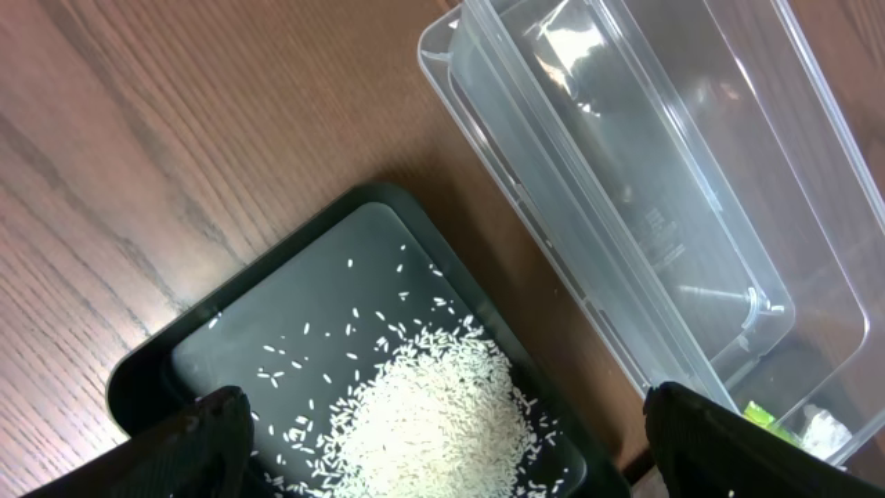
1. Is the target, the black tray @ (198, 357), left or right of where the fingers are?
Left.
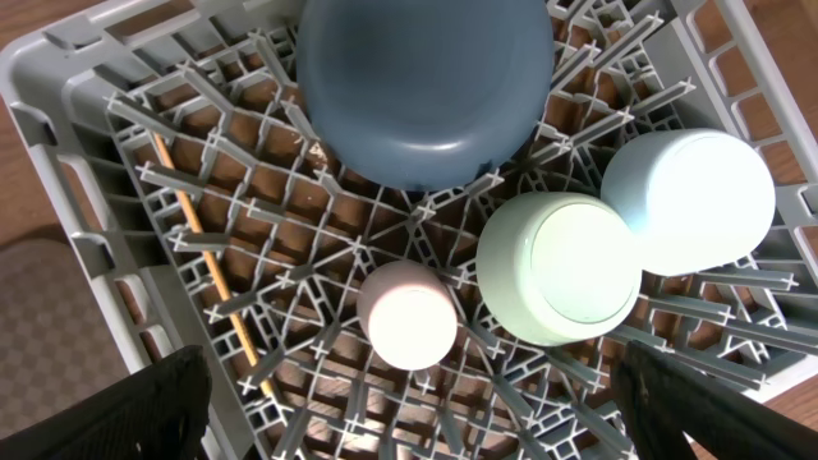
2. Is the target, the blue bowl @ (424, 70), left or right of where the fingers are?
Right.
